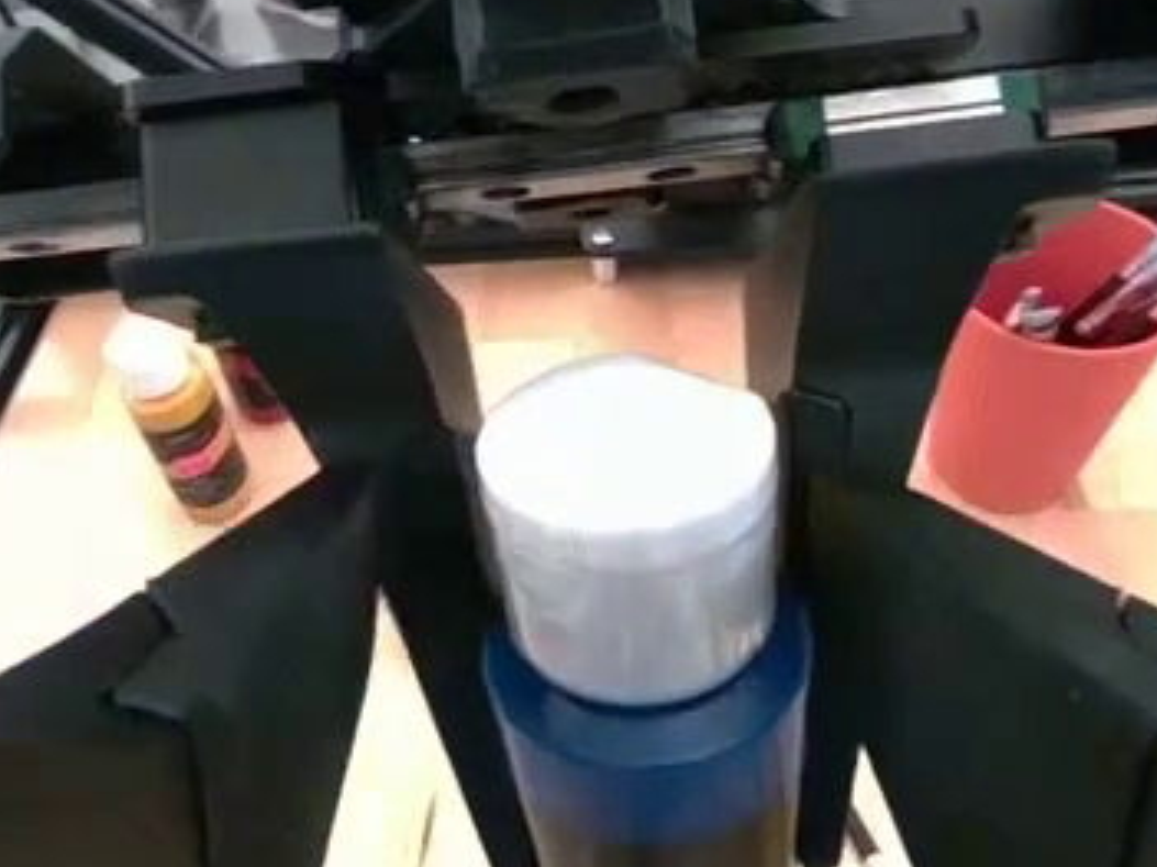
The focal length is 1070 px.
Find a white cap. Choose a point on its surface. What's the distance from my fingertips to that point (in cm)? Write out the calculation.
Where the fingertips would meet: pixel (613, 504), depth ≈ 10.9 cm
White cap: pixel (627, 446), depth ≈ 9.2 cm
Ahead = object depth − fingertip depth = 9.2 − 10.9 = -1.7 cm
Right of the fingertips ≈ 0.0 cm
Down from the fingertips ≈ -0.8 cm
Distance = √(ahead² + right² + down²) = √((-1.7)² + 0.0² + (-0.8)²) = 1.9 cm
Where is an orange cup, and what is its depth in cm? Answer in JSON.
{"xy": [1030, 400], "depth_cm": 36.3}
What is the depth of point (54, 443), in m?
0.51
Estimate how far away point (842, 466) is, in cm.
10.7
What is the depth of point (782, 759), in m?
0.10
